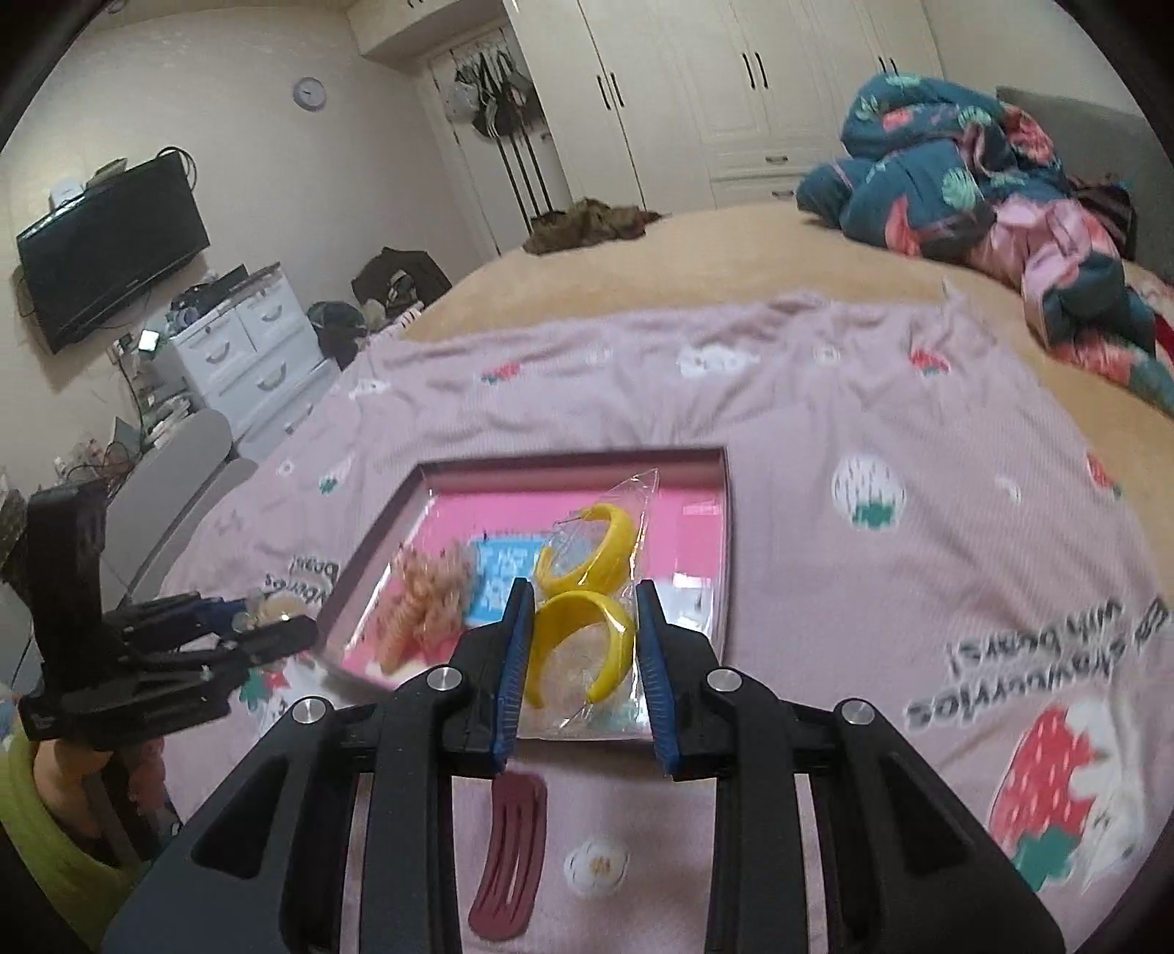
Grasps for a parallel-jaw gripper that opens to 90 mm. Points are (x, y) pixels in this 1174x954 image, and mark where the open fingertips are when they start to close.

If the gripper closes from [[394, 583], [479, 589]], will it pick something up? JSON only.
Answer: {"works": true}

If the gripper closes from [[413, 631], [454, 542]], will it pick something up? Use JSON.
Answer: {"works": false, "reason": "finger_hits_object"}

